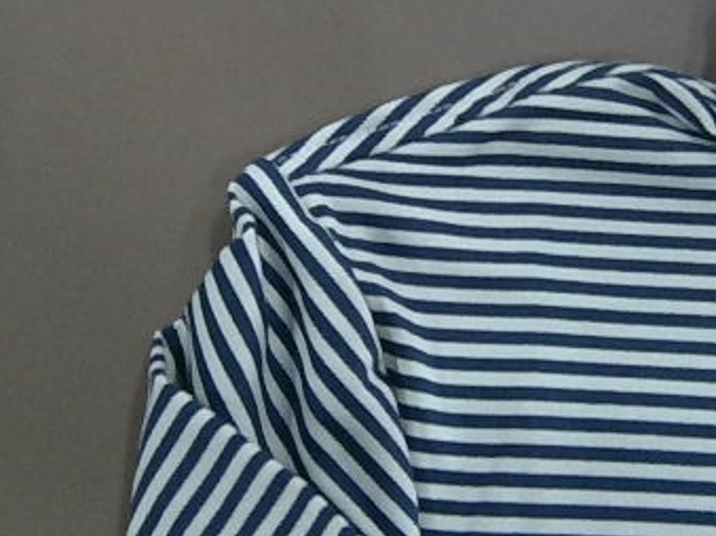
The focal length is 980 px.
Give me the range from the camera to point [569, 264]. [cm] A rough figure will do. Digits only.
23

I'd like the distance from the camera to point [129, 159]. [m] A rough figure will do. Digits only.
0.24

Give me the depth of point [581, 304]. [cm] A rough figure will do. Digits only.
23

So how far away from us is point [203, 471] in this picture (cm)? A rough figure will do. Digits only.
21

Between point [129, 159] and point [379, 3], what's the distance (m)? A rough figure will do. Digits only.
0.07

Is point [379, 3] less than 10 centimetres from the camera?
no

